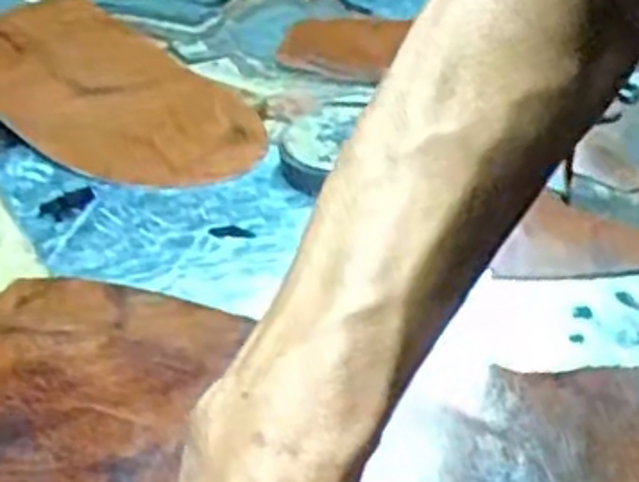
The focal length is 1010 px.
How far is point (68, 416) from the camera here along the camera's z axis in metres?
0.489

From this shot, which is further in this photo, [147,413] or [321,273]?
[147,413]

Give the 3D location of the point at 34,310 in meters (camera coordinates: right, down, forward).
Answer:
(-0.153, 0.037, 0.549)

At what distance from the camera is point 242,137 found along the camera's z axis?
696mm

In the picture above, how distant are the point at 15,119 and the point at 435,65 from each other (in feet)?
1.465

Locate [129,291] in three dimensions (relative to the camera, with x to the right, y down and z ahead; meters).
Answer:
(-0.105, 0.028, 0.564)

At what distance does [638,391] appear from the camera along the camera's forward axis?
1.624ft

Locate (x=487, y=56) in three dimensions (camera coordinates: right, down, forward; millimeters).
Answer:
(55, -61, 329)

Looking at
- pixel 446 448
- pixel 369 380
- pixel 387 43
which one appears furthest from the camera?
pixel 387 43

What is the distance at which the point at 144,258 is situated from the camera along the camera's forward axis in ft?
1.949

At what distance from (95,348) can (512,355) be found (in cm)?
21.4

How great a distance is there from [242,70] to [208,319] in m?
0.337

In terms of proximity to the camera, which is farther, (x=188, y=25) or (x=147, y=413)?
(x=188, y=25)

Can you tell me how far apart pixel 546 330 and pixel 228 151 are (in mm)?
262

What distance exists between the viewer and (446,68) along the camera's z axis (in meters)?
0.332

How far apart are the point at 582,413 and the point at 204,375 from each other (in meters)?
0.186

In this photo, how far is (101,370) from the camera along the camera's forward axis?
51.6 cm

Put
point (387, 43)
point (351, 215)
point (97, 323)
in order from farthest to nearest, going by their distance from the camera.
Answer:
point (387, 43) > point (97, 323) > point (351, 215)

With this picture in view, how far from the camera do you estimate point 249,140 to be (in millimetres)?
693

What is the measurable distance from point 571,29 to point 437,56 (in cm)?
4.5

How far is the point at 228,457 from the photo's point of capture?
0.940ft

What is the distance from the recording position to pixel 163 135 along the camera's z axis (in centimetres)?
70.3

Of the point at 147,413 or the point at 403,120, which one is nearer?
the point at 403,120
